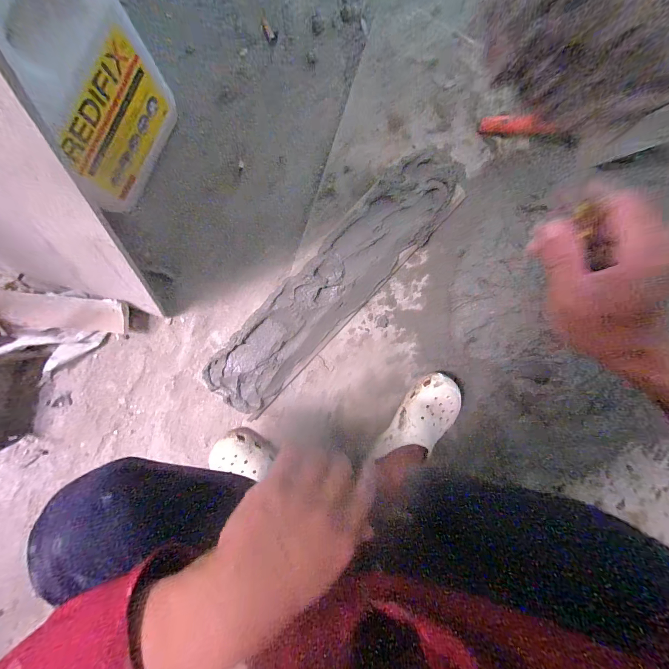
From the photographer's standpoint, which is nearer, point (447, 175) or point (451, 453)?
point (447, 175)

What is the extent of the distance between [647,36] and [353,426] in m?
0.808

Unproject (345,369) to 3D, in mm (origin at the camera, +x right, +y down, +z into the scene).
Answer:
(23, 71, 581)

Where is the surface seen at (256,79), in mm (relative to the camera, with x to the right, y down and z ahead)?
(-136, -449, 518)

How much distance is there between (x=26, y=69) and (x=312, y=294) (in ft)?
1.311

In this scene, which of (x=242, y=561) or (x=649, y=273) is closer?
(x=242, y=561)

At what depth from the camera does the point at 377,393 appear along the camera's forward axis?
595 millimetres

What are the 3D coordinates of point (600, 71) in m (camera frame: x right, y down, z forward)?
(0.449, -0.442, 0.491)

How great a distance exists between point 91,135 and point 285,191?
0.273 metres

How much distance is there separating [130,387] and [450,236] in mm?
674

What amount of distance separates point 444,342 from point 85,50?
2.091 feet

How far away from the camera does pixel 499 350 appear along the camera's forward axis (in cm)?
55.2

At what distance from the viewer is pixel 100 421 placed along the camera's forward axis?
55.0cm

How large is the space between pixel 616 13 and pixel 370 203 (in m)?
0.438

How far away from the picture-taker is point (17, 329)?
1.598 ft

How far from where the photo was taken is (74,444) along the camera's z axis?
54.8 cm

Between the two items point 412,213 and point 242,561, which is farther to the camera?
point 412,213

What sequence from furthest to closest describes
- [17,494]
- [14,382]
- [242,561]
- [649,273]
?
1. [649,273]
2. [17,494]
3. [14,382]
4. [242,561]

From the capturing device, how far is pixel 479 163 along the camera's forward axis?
56.4 centimetres

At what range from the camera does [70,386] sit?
0.538 m

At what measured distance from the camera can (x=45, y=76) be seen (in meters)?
0.297

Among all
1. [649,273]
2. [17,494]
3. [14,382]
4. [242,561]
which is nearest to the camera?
[242,561]

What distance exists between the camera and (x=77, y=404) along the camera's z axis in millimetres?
544
